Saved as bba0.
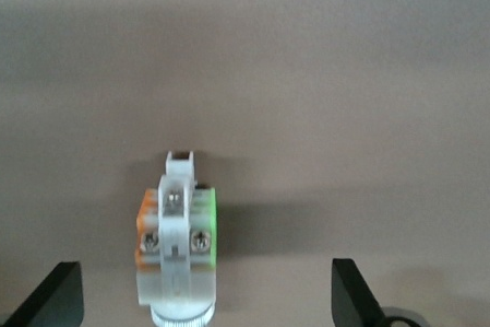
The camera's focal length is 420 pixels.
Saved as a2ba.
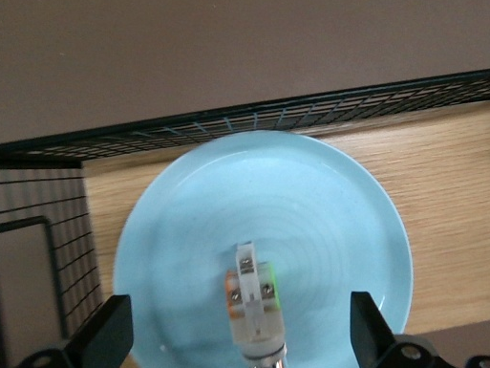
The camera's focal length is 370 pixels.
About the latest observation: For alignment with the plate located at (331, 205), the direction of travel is right.
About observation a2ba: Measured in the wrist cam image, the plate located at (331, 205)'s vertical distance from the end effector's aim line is 3 cm up.
